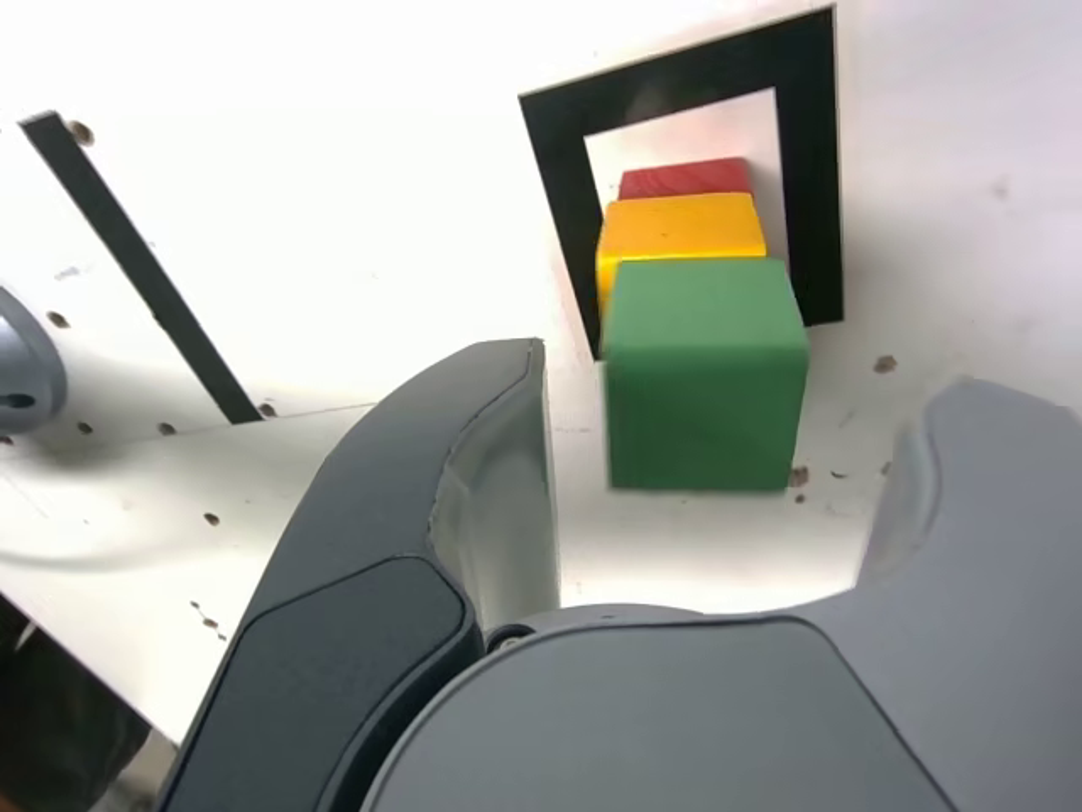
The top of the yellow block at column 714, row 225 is 7.9 cm above the tabletop.
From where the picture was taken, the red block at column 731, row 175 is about 20.7 cm away.
